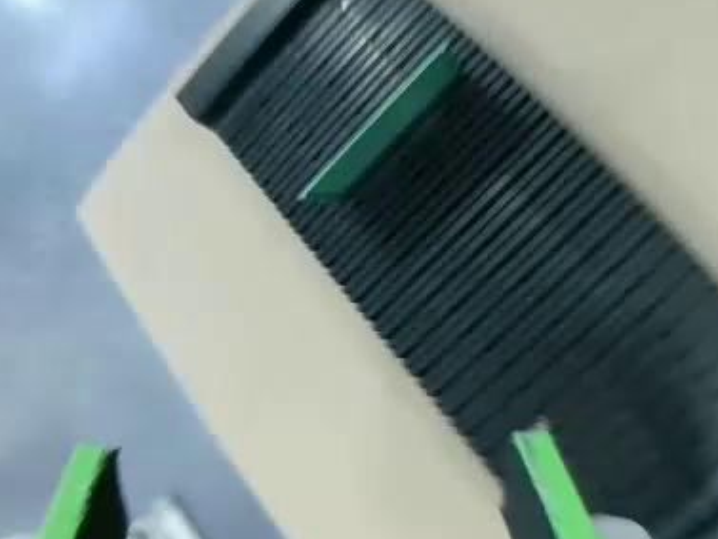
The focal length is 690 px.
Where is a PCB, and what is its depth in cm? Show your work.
Position in the image: (381, 128)
Endpoints: (314, 199), (453, 56)
Size in the image = √((453 − 314)² + (199 − 56)²) = 199 px
True size ≈ 12.7 cm
Distance from the camera = focal length × true size / size in the image = 690 × 12.7 / 199 = 44.0 cm
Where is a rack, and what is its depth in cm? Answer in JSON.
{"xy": [530, 280], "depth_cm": 39.3}
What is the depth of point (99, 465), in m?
0.119
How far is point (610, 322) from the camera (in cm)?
36.9
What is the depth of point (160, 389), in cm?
170.7
